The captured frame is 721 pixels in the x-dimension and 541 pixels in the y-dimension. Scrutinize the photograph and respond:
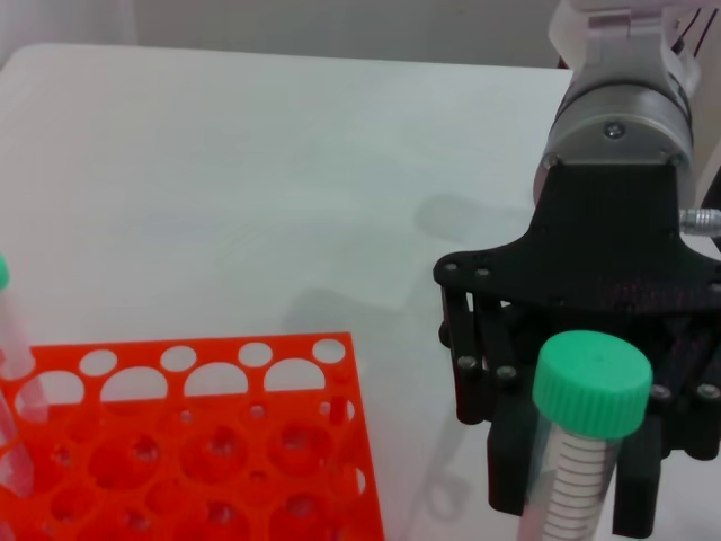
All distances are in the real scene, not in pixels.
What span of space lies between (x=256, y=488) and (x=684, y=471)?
0.235m

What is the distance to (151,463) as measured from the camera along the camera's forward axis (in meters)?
0.320

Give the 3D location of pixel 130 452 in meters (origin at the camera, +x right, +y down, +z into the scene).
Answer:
(-0.103, 0.082, 0.318)

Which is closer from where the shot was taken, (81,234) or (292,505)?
(292,505)

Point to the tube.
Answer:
(586, 450)

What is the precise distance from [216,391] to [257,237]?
14.0 cm

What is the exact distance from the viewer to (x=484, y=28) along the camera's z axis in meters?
1.069

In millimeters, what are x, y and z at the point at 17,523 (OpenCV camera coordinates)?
(-135, 100, 278)

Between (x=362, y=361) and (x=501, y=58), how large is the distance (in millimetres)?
827

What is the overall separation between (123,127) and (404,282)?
11.31 inches

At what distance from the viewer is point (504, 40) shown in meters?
1.085

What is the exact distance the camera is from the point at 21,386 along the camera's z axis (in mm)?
307

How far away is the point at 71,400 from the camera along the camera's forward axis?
371 millimetres

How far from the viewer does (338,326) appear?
434mm

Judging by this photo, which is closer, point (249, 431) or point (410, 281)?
point (249, 431)

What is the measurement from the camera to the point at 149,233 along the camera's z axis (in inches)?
19.11

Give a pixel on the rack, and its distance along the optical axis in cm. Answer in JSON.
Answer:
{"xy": [225, 450], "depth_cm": 33.0}

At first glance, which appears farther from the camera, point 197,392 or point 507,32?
point 507,32

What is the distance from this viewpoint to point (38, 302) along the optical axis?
42.8cm
